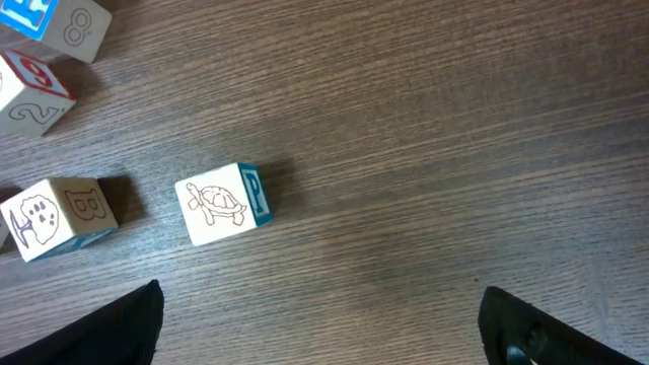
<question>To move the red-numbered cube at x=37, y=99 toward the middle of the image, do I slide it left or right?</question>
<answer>right</answer>
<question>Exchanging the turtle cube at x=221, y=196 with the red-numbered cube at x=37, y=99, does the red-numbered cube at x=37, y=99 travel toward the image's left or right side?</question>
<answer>right</answer>
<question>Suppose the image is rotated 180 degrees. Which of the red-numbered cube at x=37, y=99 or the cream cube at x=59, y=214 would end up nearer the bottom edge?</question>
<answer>the red-numbered cube</answer>
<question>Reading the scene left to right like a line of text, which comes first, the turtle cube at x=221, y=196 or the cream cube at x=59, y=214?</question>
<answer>the cream cube</answer>
